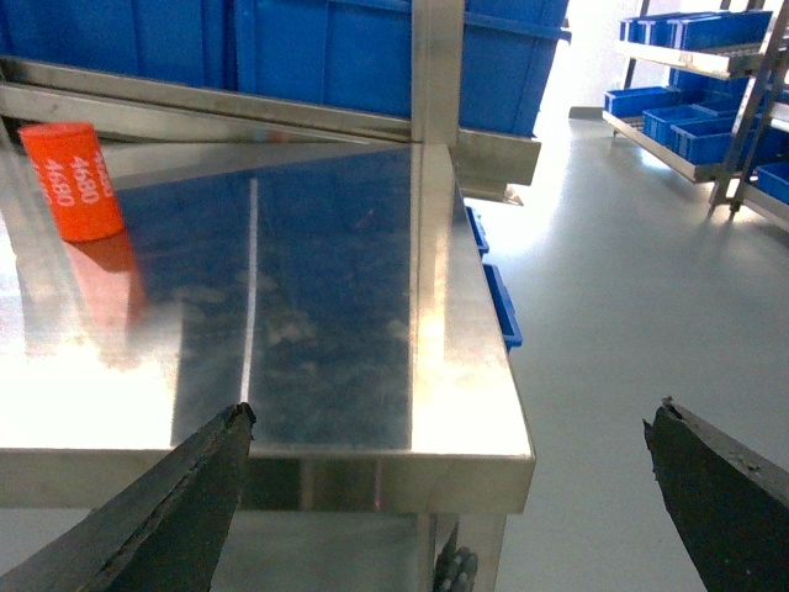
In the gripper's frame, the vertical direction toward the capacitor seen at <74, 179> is down.
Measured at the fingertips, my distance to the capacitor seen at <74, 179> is 39 centimetres.
